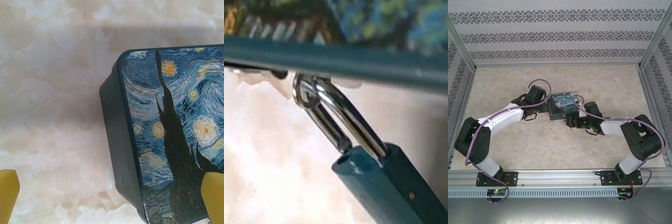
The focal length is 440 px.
The small teal padlock at (389, 193) — depth (centimeters)? Answer in JSON. -> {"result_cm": 9.7}
Please report the distance between the lens and pixel (248, 147). In centimeters, please. Answer in JSON. -> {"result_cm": 18.5}
Find the depth of pixel (380, 150). In centimeters, please. Answer in JSON. -> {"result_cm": 9.5}
Estimate the real-world distance between pixel (380, 150) and the small teal padlock at (389, 193). In centimeters, please. Answer in JSON. -> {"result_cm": 1.0}
What's nearer the camera in this picture, pixel (404, 201) or pixel (247, 193)? Answer in JSON. -> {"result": "pixel (404, 201)"}
Of pixel (275, 178) and pixel (343, 167), which sits deeper in the scene? Answer in JSON. -> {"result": "pixel (275, 178)"}
Pixel (247, 193) and pixel (404, 201): distance (centimeters)? Answer in JSON. -> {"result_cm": 10.0}
How much distance separates the camera from pixel (320, 208) (centimeters)? Answer in JSON. -> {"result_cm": 15.2}
